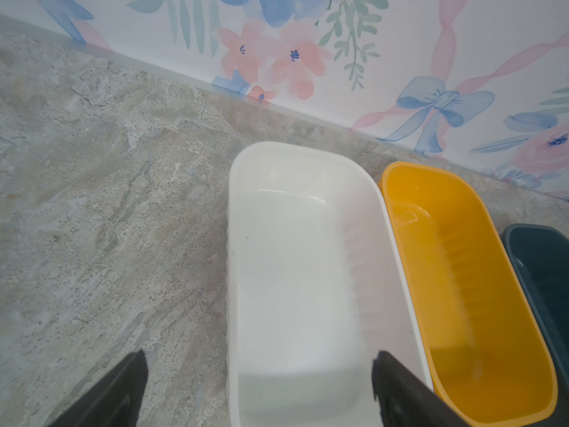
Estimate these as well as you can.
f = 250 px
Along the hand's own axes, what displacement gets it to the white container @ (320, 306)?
right by 2.6 inches, down by 4.0 inches and forward by 5.2 inches
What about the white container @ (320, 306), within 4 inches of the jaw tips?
no
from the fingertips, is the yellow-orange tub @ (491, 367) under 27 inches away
yes
